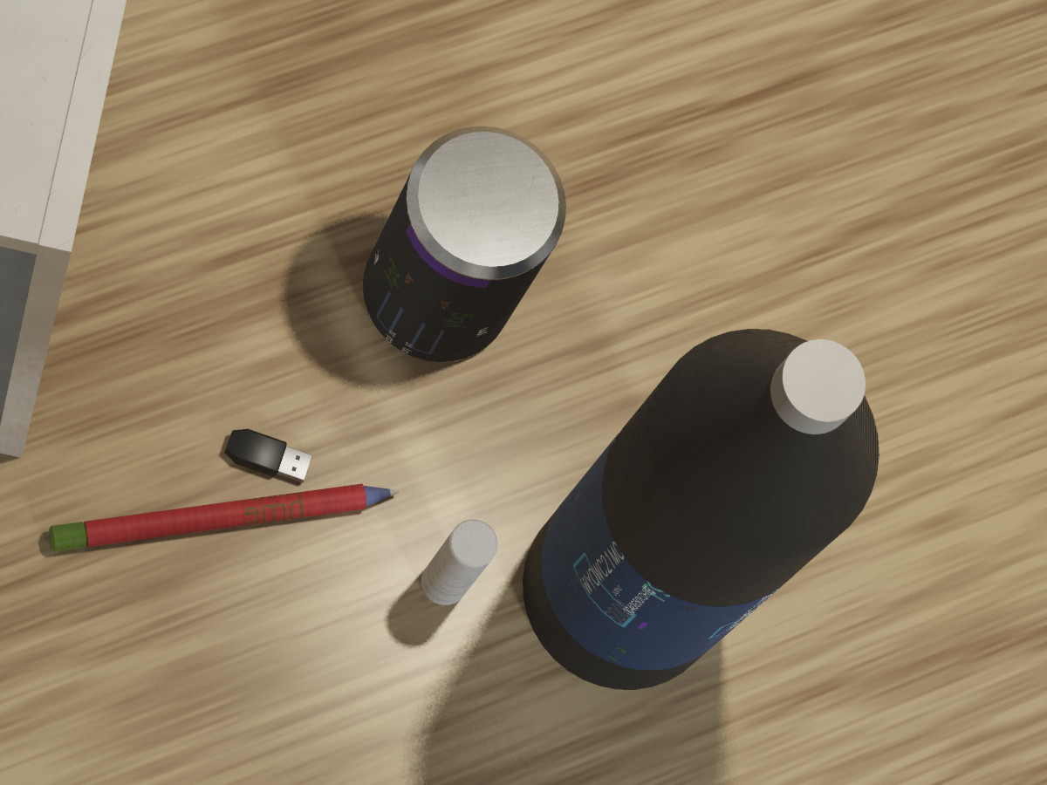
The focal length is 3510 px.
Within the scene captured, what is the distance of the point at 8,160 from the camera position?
1.231 metres

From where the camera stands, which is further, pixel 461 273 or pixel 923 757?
pixel 923 757

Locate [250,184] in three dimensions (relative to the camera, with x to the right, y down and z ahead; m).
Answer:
(-0.119, -0.091, 1.531)

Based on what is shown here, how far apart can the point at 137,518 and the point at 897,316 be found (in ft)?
1.172

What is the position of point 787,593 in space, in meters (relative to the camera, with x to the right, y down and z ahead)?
(0.115, 0.088, 1.526)

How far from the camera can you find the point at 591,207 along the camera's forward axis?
5.119 ft

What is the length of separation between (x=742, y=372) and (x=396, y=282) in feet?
0.812

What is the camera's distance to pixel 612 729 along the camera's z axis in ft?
4.897

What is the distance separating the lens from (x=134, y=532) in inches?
57.70

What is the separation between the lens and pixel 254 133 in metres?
1.539

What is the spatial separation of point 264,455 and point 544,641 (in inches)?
5.62

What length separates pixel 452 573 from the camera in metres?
1.447

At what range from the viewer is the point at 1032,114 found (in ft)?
5.308

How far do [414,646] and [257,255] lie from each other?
184 millimetres

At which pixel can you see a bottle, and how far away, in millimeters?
[702,506], 1271 millimeters

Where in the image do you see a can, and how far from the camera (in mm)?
[463,243], 1412 mm

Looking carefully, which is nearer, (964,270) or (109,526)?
(109,526)

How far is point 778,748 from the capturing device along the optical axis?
1.505m
